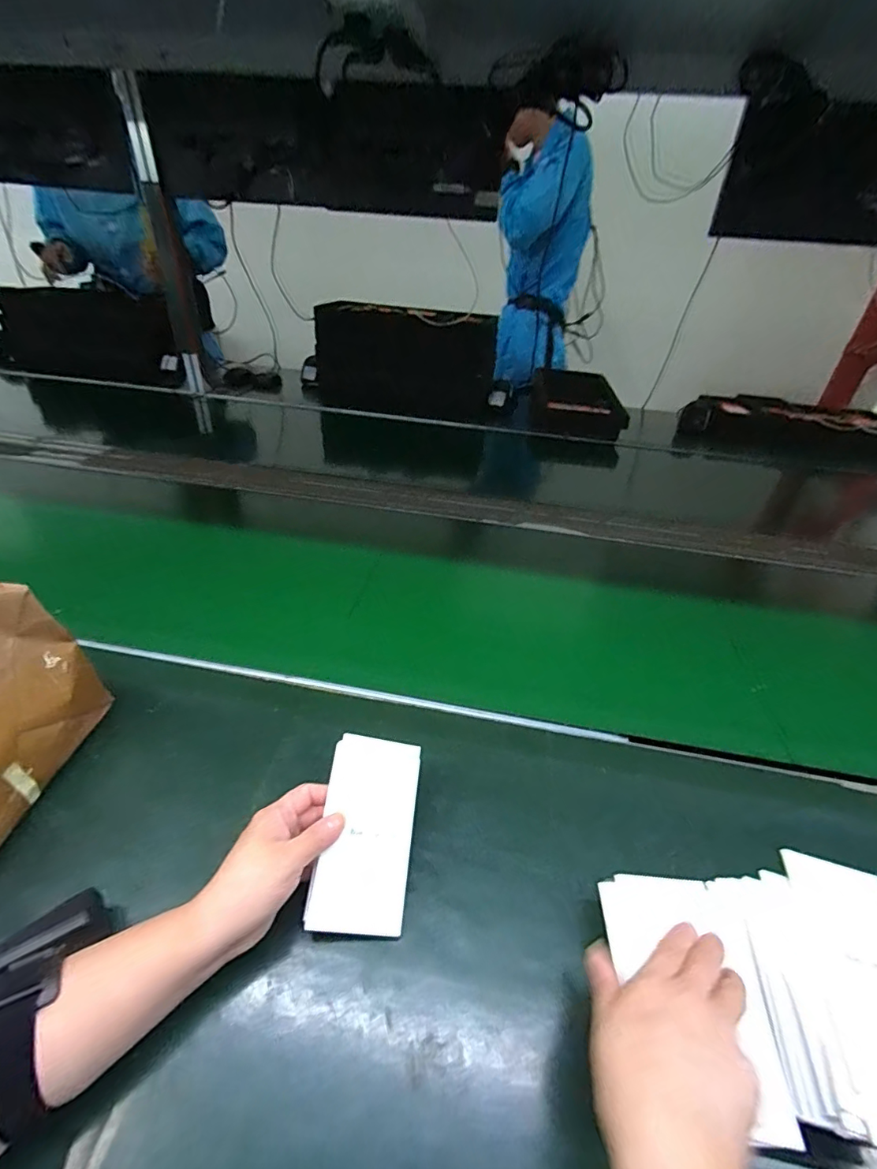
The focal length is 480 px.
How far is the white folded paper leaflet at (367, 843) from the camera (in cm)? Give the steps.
Endpoints: (374, 738), (350, 936)
Real size ≈ 15.3 cm
Size in pixels = √((374 − 350)² + (936 − 738)²) = 199 px
Depth = focal length × real size ÷ size in pixels = 480 × 15.3 ÷ 199 = 36.9 cm
